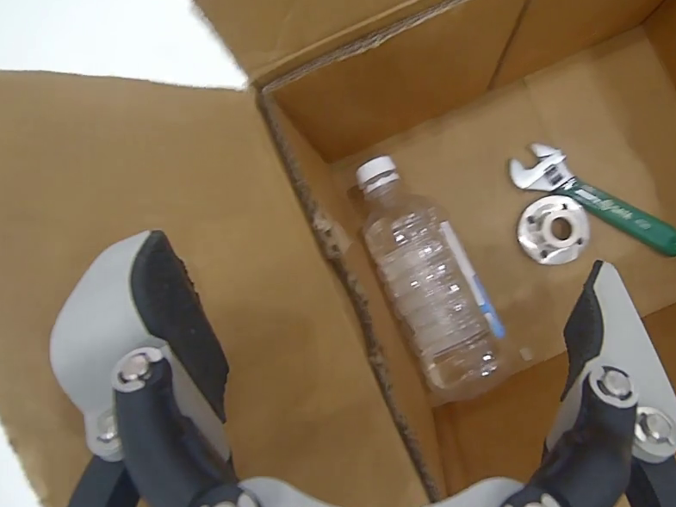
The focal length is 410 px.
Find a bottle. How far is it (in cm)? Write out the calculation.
Pixel: (447, 316)
Edges: (377, 158), (480, 392)
Span in the image = √((480 − 377)² + (392 − 158)²) = 256 px
Actual span ≈ 18.1 cm
Depth = focal length × actual span ÷ span in the image = 410 × 18.1 ÷ 256 = 29.0 cm
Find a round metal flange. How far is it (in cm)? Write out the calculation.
Pixel: (555, 231)
Edges: (517, 229), (589, 229)
Span in the image = 589 − 517 = 72 px
Actual span ≈ 5.7 cm
Depth = focal length × actual span ÷ span in the image = 410 × 5.7 ÷ 72 = 32.5 cm
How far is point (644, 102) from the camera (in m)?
0.342
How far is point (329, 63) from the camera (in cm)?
20.0
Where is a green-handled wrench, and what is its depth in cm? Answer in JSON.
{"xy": [550, 174], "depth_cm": 33.6}
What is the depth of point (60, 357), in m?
0.081
